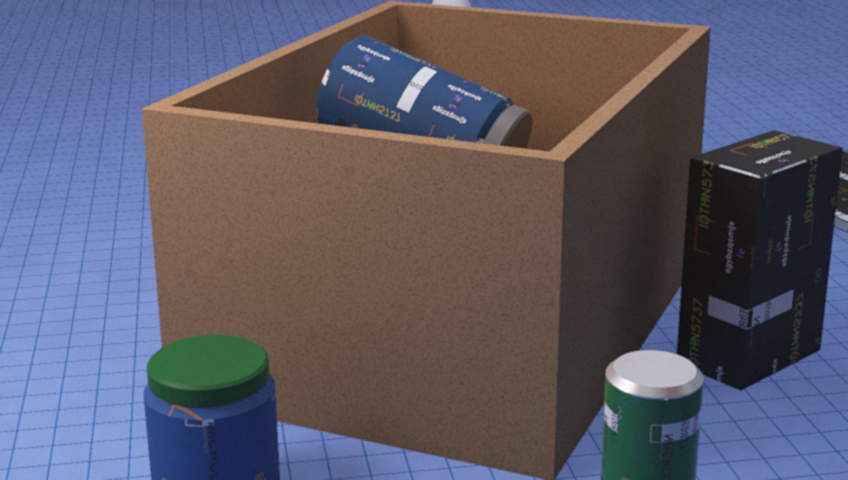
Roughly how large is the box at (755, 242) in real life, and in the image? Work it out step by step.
Actual size ≈ 19.7 cm
Opposite edges: (740, 390), (768, 132)
Size in pixels = √((768 - 740)² + (390 - 132)²) = 260 px
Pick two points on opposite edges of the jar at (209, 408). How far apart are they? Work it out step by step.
Actual size ≈ 7.8 cm
Opposite edges: (145, 412), (275, 405)
Size in pixels = √((275 - 145)² + (412 - 405)²) = 130 px
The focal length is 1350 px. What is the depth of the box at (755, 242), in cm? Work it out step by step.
Distance from the camera = focal length × actual size / size in pixels = 1350 × 19.7 / 260 = 102.3 cm
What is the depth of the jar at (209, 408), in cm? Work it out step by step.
Distance from the camera = focal length × actual size / size in pixels = 1350 × 7.8 / 130 = 81.0 cm
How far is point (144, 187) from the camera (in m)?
1.442
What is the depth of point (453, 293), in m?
0.868
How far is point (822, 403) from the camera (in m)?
0.983
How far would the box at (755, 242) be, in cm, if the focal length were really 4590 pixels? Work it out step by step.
Distance from the camera = focal length × actual size / size in pixels = 4590 × 19.7 / 260 = 347.8 cm
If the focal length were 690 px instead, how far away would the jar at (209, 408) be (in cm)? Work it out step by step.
Distance from the camera = focal length × actual size / size in pixels = 690 × 7.8 / 130 = 41.4 cm
